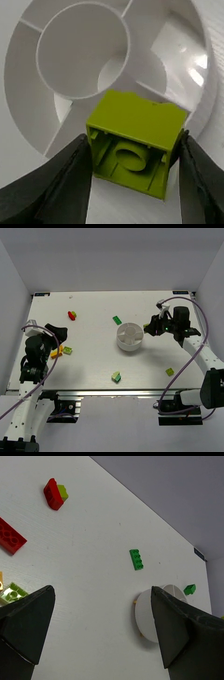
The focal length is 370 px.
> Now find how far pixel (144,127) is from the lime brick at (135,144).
0.008 m
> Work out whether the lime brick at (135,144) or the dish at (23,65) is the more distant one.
The dish
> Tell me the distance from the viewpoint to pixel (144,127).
0.138 m
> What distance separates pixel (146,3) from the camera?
0.258 m
